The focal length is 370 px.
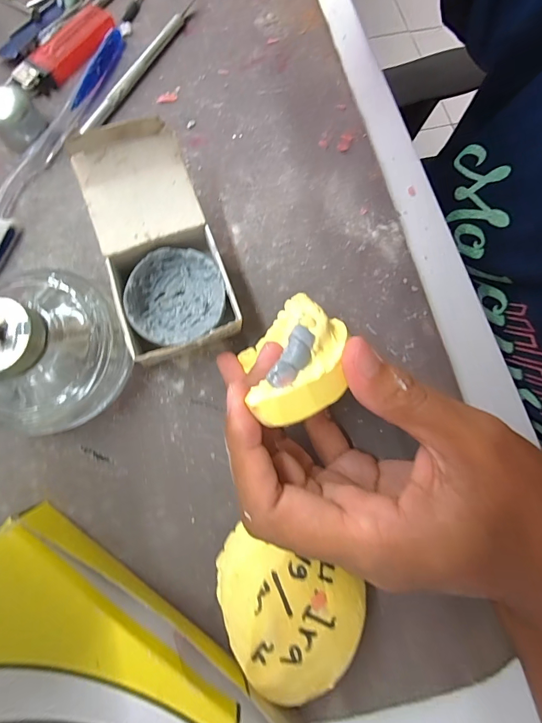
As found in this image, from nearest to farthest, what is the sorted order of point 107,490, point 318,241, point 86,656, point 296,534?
point 296,534, point 86,656, point 107,490, point 318,241

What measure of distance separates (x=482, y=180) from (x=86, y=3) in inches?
12.05

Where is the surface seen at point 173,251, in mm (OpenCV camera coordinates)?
(-52, -60, 182)

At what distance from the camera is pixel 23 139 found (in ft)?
0.64

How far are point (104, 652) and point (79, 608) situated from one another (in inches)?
0.70

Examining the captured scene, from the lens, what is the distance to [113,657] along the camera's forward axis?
0.522 feet

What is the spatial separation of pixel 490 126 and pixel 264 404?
26.6 cm

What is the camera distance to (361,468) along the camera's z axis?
0.610 ft

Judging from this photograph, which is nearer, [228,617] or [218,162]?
[228,617]

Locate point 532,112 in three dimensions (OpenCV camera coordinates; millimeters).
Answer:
(156, -152, 213)

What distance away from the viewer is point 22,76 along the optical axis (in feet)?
0.62

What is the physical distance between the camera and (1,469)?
0.19 m

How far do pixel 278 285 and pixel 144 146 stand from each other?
10.3 cm

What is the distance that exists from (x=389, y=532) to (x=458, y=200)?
244 millimetres

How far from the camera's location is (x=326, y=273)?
0.21 metres

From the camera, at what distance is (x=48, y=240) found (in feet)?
0.65

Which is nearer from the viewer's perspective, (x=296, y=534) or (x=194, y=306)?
(x=296, y=534)

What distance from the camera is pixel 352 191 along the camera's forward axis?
0.728 ft

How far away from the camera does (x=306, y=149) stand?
0.722ft

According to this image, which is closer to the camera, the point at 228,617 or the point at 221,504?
the point at 228,617

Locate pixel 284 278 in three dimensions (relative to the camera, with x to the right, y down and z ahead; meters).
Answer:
(0.007, -0.052, 0.212)

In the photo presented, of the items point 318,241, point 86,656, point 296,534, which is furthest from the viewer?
point 318,241

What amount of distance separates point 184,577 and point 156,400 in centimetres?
8.2
